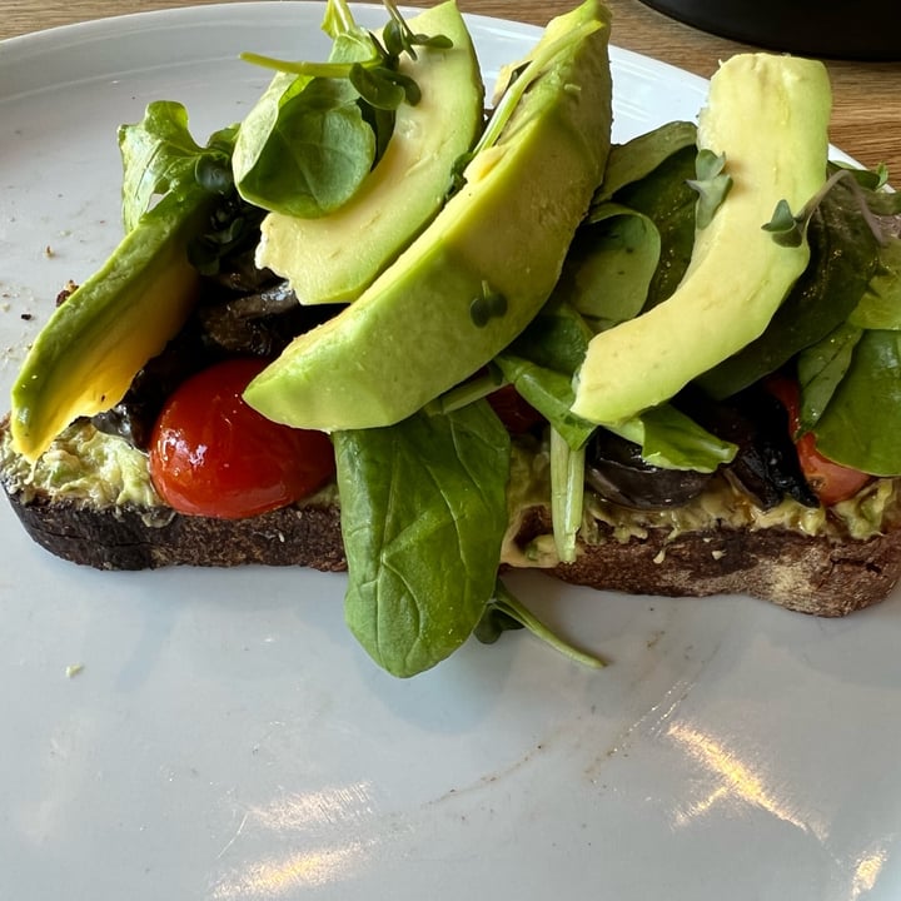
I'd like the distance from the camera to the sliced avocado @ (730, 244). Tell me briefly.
Somewhere near 242mm.
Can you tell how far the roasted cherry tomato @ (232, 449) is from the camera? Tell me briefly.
I'd estimate 273mm.
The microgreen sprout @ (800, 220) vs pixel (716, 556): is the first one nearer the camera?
yes
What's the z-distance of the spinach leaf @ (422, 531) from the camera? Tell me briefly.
The spinach leaf @ (422, 531) sits about 266mm away.
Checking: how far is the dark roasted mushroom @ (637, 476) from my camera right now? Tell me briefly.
Roughly 267mm.
